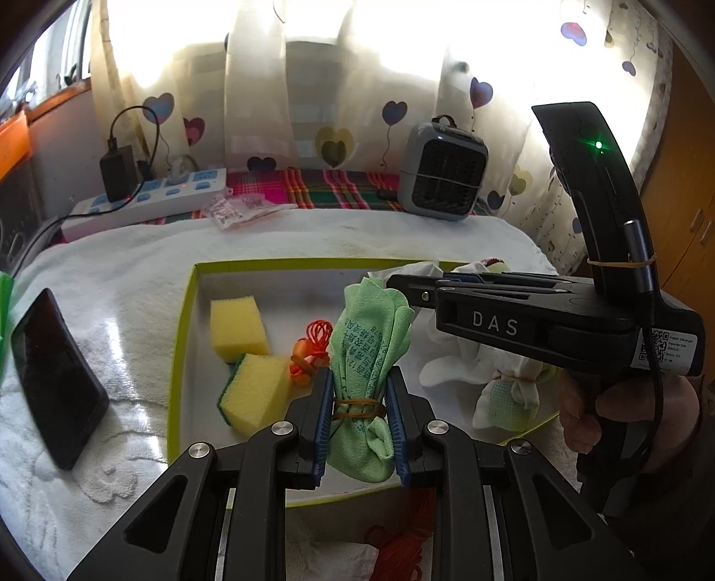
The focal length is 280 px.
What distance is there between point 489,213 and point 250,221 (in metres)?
0.463

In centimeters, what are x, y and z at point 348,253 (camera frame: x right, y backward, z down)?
(-0.7, -25.3, -4.7)

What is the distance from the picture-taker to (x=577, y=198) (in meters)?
0.070

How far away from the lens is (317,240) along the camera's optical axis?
0.255m

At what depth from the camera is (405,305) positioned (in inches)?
5.10

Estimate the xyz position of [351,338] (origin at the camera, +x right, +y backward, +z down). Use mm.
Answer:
(-2, -119, 15)

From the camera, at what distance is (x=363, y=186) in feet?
1.313

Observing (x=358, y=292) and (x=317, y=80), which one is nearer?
(x=358, y=292)

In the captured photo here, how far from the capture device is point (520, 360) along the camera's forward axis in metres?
0.139

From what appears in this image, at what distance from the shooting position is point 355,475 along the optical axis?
3.65 inches

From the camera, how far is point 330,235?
27.4cm

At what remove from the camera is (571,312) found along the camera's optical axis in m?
0.067

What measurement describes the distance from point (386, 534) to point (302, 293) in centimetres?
17.0

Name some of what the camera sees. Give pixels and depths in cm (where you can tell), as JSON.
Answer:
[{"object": "black phone", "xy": [56, 378]}, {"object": "yellow-rimmed tray", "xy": [179, 340], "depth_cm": 12.8}]

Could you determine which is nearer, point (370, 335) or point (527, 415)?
point (370, 335)

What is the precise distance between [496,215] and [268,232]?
1.600 feet

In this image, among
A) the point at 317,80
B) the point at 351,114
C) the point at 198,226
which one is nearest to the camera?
the point at 198,226

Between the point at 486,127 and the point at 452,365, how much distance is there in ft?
1.565
